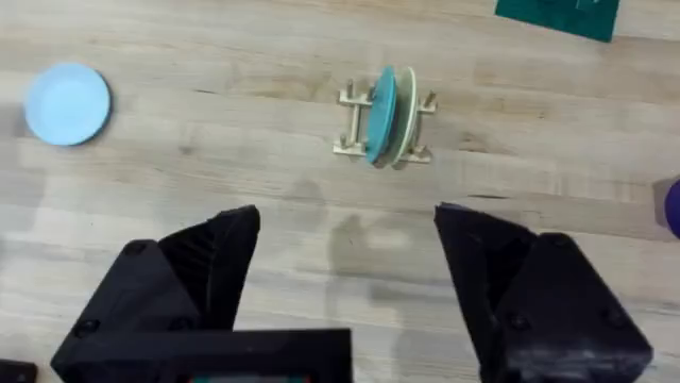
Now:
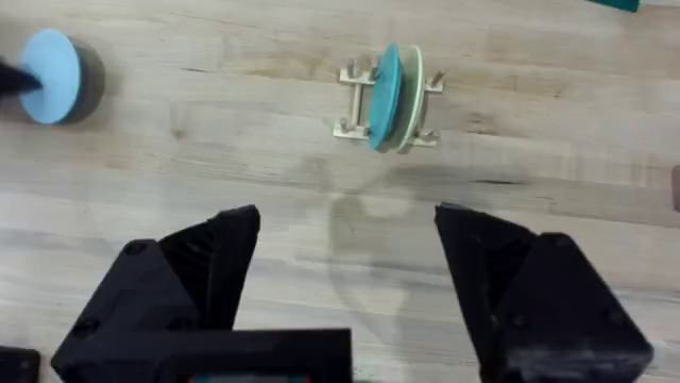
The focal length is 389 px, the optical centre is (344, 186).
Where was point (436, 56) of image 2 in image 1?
[428, 80]
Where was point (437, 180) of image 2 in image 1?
[431, 194]
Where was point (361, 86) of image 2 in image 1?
[359, 107]
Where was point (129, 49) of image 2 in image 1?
[143, 72]
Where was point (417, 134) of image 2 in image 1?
[411, 150]
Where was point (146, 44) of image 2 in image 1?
[159, 68]
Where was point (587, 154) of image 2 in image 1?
[572, 171]
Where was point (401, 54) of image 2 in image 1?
[396, 74]
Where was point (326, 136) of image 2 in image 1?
[326, 153]
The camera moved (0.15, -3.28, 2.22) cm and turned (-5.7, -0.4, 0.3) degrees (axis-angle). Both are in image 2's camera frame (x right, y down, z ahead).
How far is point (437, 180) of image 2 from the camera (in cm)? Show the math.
Match in image 1: (431, 194)
Lens distortion: small
Without the rotation = (431, 194) rotated by (5.7, 0.4, -0.3) degrees = (434, 155)
Parallax in y = 155 - 180 = -25 px
Pixels from centre = 155 - 186 = -31 px
Depth = (focal length * move down - pixels from centre * move ahead) / parallax = (389 * (-3.28) - (-31) * 2.22) / (-25) = (-1275.92 - (-68.82)) / (-25) = -1207.1 / (-25) = 48.3 cm
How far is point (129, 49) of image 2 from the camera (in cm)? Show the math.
Match in image 1: (143, 72)
Lens distortion: small
Without the rotation = (143, 72) rotated by (5.7, 0.4, -0.3) degrees = (139, 30)
Parallax in y = 30 - 49 = -19 px
Pixels from centre = 30 - 186 = -156 px
Depth = (focal length * move down - pixels from centre * move ahead) / parallax = (389 * (-3.28) - (-156) * 2.22) / (-19) = (-1275.92 - (-346.32)) / (-19) = -929.6 / (-19) = 48.9 cm
